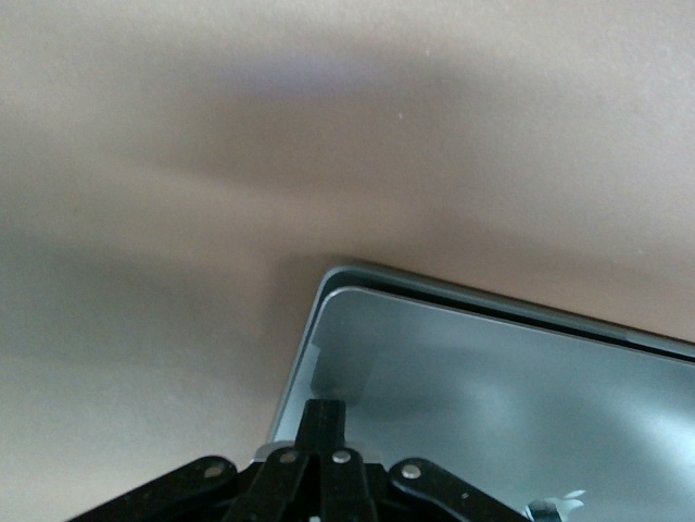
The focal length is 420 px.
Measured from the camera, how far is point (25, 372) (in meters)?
0.165

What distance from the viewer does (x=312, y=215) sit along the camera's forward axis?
0.455 feet

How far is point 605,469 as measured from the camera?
213 millimetres

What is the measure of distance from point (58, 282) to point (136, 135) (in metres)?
0.063

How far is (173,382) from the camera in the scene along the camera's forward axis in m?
0.172

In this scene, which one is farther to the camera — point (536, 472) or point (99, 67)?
point (536, 472)

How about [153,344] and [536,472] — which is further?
[536,472]

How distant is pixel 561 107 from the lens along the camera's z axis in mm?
126

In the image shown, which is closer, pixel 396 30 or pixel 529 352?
pixel 396 30

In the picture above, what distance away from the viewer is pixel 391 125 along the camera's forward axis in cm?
12.5

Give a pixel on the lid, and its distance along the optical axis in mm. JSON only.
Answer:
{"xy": [489, 393], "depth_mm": 182}

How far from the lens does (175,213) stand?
135 millimetres

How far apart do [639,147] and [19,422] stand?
0.261 m

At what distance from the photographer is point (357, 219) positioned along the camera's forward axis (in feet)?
0.461

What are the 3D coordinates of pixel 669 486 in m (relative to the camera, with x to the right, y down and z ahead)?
(0.170, 0.118, 0.223)

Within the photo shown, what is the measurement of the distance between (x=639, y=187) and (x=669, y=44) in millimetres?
43

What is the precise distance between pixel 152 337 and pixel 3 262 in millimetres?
53

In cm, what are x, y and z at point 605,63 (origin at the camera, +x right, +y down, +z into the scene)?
(7.4, -5.8, 12.0)
